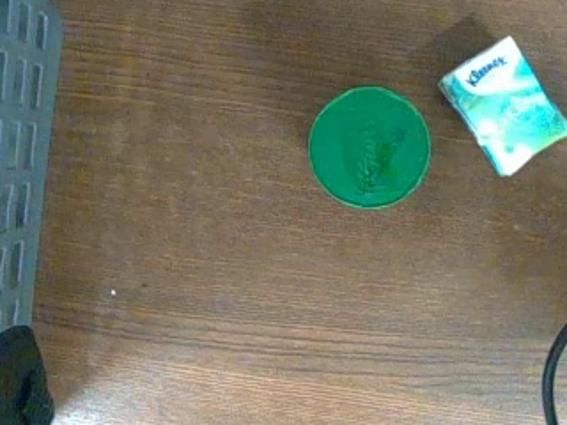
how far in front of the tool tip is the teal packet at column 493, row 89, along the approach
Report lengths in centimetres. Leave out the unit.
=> 27.1
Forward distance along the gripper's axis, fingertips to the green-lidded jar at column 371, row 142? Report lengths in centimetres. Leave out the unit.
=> 21.0
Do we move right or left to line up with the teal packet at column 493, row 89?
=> right
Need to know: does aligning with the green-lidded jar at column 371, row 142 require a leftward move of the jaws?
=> no
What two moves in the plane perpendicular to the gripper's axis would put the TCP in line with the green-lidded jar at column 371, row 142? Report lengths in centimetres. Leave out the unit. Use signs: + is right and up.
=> [2.2, -6.0]
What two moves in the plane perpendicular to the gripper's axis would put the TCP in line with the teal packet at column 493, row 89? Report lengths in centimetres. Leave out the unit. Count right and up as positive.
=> [10.2, -5.1]
